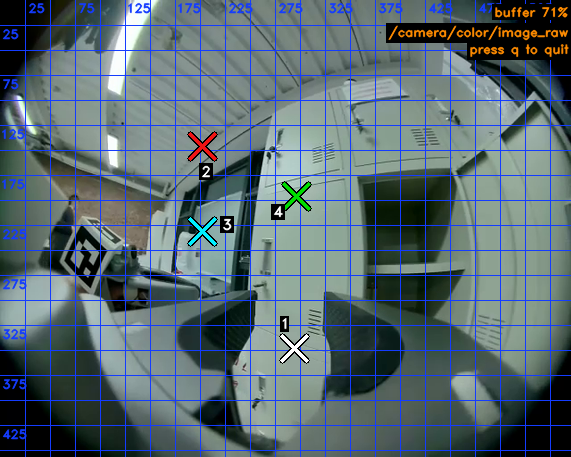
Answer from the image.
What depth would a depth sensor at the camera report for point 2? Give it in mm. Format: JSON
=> {"value_mm": 1981}
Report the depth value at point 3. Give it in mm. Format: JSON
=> {"value_mm": 2230}
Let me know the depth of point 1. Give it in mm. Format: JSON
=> {"value_mm": 271}
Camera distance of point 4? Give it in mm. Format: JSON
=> {"value_mm": 370}
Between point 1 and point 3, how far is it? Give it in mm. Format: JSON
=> {"value_mm": 2534}
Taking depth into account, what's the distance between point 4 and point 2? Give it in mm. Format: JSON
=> {"value_mm": 2611}
